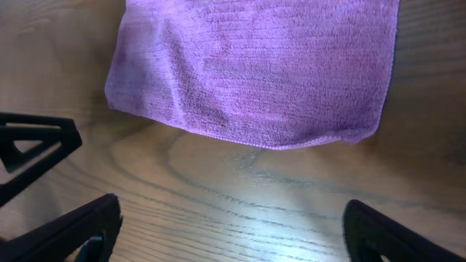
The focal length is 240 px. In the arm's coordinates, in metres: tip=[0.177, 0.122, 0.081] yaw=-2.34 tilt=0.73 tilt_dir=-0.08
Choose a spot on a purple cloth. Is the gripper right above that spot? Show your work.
Purple cloth: pixel (259, 73)
Spot straight below the gripper: (293, 189)
Gap right in the image ≈ -0.025 m
Gap up in the image ≈ 0.093 m
Image right, in the arm's axes = (cos(yaw), sin(yaw)) = (cos(-2.34), sin(-2.34)) = (-0.696, -0.718)
Image up, in the arm's axes = (-sin(yaw), cos(yaw)) = (0.718, -0.696)
Move = gap right × image right + gap up × image up = -0.025 × (-0.696, -0.718) + 0.093 × (0.718, -0.696) = (0.084, -0.047) m
New position = tip + move = (0.177, 0.122) + (0.084, -0.047) = (0.261, 0.075) m
Length of the move = √(0.084² + (-0.047)²) = 0.096 m
Lined up (within 0.02 m)? 0.096 ≥ 0.02, so no
